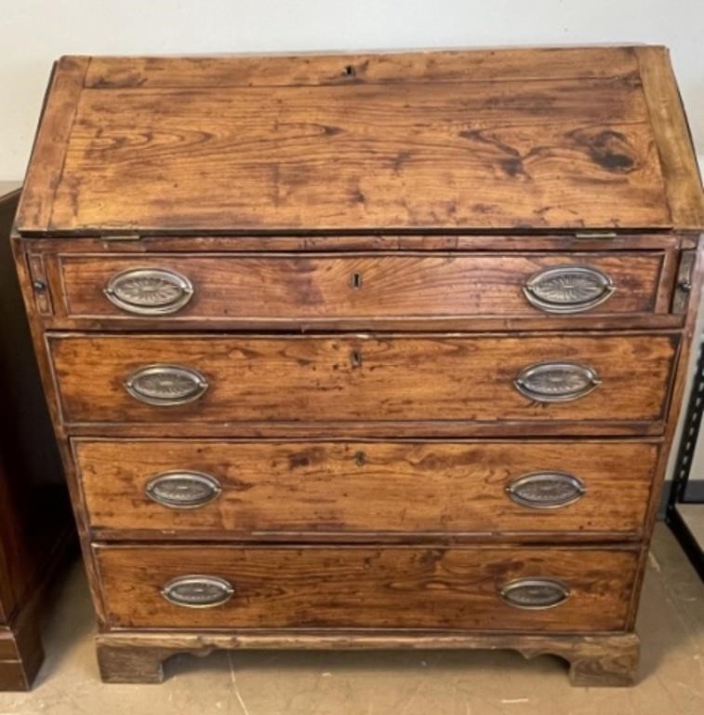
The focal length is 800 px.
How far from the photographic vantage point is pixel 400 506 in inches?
57.9

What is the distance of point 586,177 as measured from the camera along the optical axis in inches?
50.9

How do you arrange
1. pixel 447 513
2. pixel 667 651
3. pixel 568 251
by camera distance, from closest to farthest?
1. pixel 568 251
2. pixel 447 513
3. pixel 667 651

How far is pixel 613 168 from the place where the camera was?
130 centimetres

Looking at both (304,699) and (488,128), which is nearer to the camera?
(488,128)

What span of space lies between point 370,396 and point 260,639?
0.60 meters

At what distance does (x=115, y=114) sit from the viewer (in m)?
1.39

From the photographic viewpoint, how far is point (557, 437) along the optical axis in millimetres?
1401

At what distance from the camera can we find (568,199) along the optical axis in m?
1.26

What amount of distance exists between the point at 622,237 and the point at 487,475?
0.48 meters

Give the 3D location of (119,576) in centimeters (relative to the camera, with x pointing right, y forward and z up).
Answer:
(-45, 156, -43)

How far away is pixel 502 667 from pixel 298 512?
61 centimetres

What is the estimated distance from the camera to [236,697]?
1.65m

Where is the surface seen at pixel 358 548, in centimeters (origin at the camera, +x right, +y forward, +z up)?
(1, 152, -36)

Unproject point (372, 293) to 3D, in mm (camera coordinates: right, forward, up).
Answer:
(33, 1287, 103)

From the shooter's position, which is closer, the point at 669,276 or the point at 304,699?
the point at 669,276

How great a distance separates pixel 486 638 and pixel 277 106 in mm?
1101

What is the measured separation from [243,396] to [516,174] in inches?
23.2

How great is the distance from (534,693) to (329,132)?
3.90ft

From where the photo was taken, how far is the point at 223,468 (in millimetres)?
1445

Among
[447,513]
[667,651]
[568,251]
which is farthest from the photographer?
[667,651]

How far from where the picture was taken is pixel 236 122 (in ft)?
4.53
